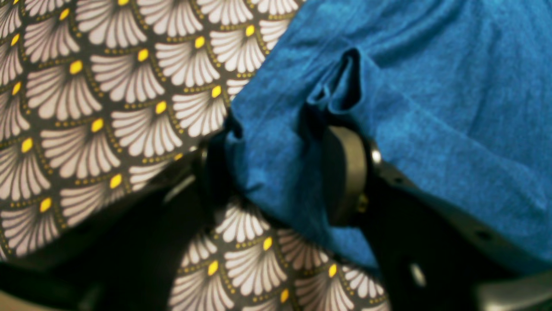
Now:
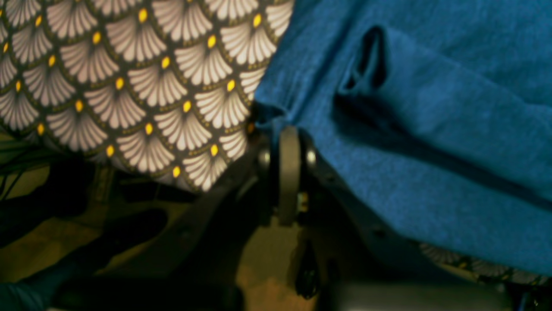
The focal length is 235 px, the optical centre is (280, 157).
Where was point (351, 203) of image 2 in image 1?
on the gripper
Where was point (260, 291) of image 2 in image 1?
out of view
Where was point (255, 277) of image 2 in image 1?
out of view
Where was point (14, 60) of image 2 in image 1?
out of view
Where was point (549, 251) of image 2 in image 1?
out of view
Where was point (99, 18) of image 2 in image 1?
out of view
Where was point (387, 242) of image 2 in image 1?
on the gripper
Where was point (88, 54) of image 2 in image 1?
out of view
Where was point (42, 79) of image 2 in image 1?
out of view
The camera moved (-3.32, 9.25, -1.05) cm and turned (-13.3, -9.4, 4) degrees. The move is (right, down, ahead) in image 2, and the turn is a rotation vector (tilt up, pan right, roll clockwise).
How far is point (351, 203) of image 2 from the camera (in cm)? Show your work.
In image 1: it moves with the camera, so can't triangulate
Depth ≈ 7.4 cm
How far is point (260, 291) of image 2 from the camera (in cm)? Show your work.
In image 1: out of view, so can't triangulate
Depth ≈ 98.7 cm
